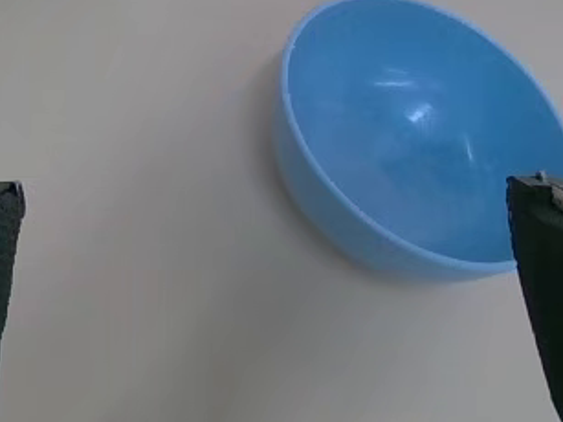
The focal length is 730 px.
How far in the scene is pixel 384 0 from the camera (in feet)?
1.049

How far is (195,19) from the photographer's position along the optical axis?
0.343 meters

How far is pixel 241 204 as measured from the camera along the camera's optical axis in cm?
30.1

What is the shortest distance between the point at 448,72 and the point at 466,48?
1.4 cm

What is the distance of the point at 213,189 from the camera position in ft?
0.980

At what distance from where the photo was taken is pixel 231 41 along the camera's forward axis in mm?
345

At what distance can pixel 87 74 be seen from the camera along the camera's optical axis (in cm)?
30.1

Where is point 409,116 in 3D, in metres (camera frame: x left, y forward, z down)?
(-0.060, 0.347, -0.045)

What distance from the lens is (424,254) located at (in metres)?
0.257

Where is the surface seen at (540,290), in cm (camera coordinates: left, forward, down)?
(-3.2, 9.7, 1.0)

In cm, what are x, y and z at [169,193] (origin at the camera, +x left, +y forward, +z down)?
(4.5, 29.0, -0.7)

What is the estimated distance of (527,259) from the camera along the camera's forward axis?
0.100 m

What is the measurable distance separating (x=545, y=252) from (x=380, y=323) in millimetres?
207

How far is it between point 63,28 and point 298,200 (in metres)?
0.129

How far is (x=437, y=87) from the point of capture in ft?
1.136
